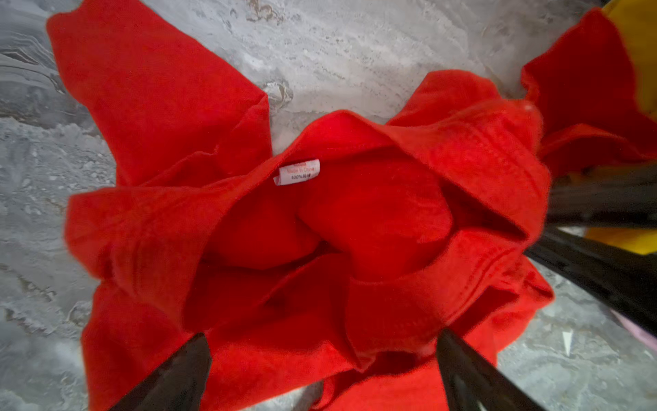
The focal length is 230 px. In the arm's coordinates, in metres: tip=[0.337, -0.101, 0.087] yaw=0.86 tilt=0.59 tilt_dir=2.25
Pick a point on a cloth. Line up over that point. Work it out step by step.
Cloth: at (313, 244)
Spot straight below the gripper: (308, 297)
Gap right in the image ≈ 0.001 m
Gap up in the image ≈ 0.036 m
Image right, in the arm's axes = (cos(yaw), sin(yaw)) = (cos(0.86), sin(0.86)) = (0.652, 0.758)
Image up, in the arm's axes = (-sin(yaw), cos(yaw)) = (-0.758, 0.652)
Move = gap right × image right + gap up × image up = 0.001 × (0.652, 0.758) + 0.036 × (-0.758, 0.652) = (-0.027, 0.024) m
New position = tip + move = (0.337, -0.101) + (-0.027, 0.024) = (0.310, -0.077) m
Length of the move = √((-0.027)² + 0.024²) = 0.036 m
Lined up already (within 0.02 m)? 0.036 ≥ 0.02, so no
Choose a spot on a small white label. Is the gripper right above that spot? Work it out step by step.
Small white label: at (295, 173)
Spot straight below the gripper: (308, 297)
Gap right in the image ≈ -0.011 m
Gap up in the image ≈ 0.074 m
Image right, in the arm's axes = (cos(yaw), sin(yaw)) = (cos(0.86), sin(0.86)) = (0.652, 0.758)
Image up, in the arm's axes = (-sin(yaw), cos(yaw)) = (-0.758, 0.652)
Move = gap right × image right + gap up × image up = -0.011 × (0.652, 0.758) + 0.074 × (-0.758, 0.652) = (-0.063, 0.040) m
New position = tip + move = (0.337, -0.101) + (-0.063, 0.040) = (0.274, -0.061) m
Length of the move = √((-0.063)² + 0.040²) = 0.075 m
Lined up (within 0.02 m)? 0.075 ≥ 0.02, so no
